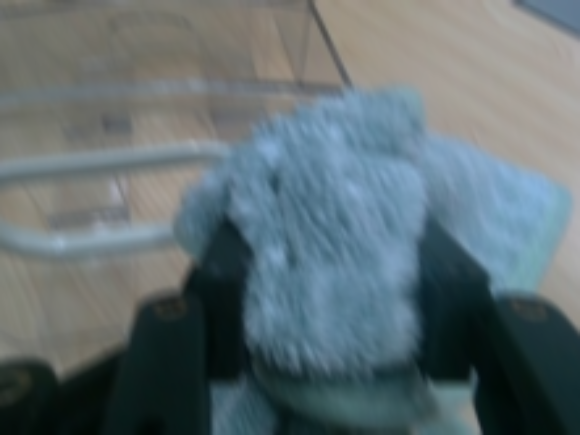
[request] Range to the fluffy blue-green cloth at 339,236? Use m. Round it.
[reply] 0.08 m.
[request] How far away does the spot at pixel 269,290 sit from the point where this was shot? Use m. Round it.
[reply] 0.08 m.
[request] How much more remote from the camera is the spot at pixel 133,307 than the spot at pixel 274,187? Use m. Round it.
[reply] 0.12 m.
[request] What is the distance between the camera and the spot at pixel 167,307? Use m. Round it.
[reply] 0.07 m.
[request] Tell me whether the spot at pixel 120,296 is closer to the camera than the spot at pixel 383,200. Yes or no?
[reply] No.
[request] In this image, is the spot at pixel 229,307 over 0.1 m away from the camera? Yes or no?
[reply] No.
